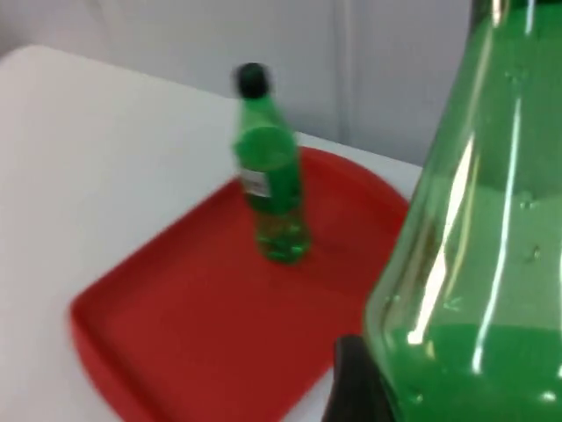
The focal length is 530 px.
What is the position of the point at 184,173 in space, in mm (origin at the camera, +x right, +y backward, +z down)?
(-129, -728, -72)

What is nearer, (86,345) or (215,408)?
(215,408)

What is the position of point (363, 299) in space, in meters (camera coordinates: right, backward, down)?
(0.088, -0.566, 0.077)

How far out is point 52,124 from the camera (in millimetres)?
831

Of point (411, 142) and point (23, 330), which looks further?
point (411, 142)

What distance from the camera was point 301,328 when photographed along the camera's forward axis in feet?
1.811

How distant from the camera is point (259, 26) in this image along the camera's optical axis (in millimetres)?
686

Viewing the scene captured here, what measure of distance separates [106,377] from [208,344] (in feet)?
0.335

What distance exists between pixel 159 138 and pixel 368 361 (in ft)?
2.382

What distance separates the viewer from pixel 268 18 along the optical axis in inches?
26.34

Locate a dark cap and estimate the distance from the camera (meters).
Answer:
(252, 79), 0.435 meters

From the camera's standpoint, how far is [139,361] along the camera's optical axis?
0.549 meters

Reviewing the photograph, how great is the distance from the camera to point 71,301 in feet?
2.008

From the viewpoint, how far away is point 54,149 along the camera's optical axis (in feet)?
2.602

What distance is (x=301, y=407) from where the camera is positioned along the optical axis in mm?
502

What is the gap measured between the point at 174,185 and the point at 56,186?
167 millimetres

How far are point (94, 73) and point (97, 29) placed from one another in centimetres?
7.6

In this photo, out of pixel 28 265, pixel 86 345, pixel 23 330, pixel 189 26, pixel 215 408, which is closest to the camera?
pixel 215 408
